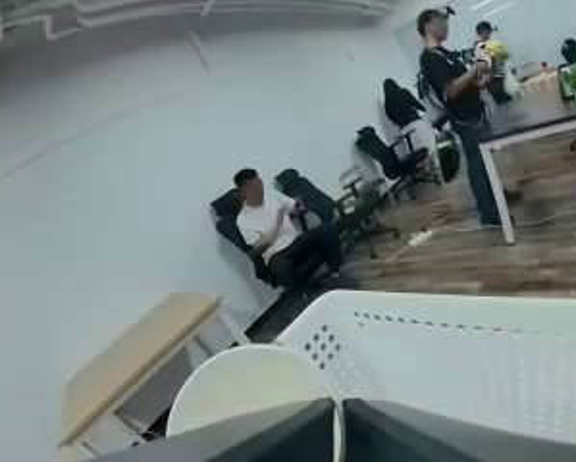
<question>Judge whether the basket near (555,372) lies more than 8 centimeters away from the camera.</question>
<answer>Yes</answer>
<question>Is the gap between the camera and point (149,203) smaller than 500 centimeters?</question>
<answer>Yes</answer>
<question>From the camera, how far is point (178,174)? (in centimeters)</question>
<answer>Approximately 239.0 centimeters</answer>
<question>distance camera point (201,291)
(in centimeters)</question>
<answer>Approximately 234.4 centimeters</answer>
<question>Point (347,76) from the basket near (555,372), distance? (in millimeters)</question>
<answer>Approximately 4406 millimeters</answer>
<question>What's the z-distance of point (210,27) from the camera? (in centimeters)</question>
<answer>Approximately 273.7 centimeters</answer>
